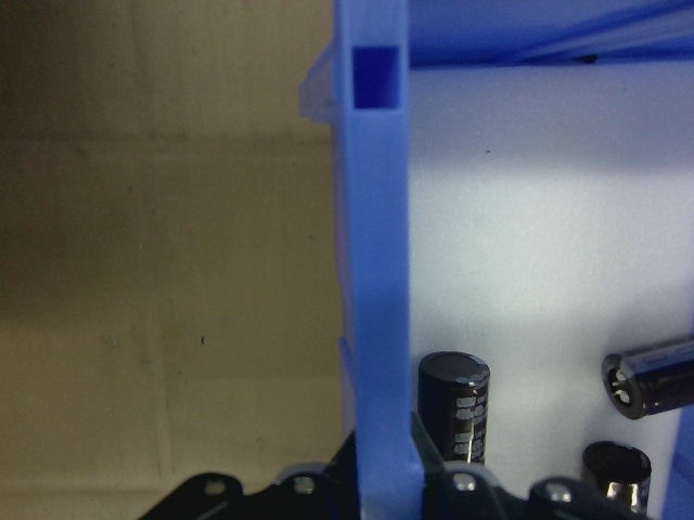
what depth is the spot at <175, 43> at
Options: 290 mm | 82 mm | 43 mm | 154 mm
290 mm

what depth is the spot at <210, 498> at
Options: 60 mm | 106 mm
106 mm

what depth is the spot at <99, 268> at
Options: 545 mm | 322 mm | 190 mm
322 mm

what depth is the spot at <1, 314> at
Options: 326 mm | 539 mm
326 mm

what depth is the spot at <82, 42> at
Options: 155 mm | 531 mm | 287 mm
287 mm

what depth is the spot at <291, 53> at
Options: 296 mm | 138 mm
296 mm

